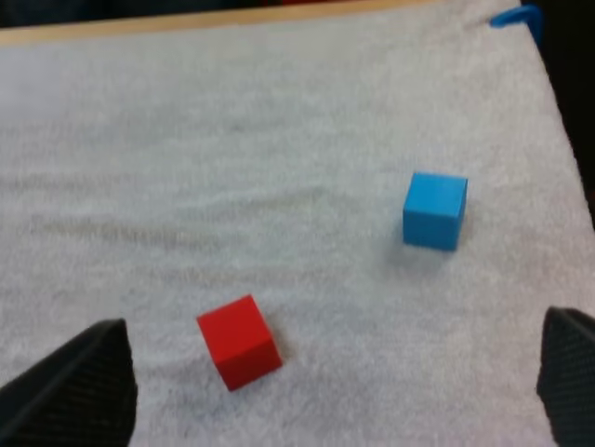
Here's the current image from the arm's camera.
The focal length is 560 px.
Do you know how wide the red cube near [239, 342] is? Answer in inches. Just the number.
1.5

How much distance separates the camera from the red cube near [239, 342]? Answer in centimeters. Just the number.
35.1

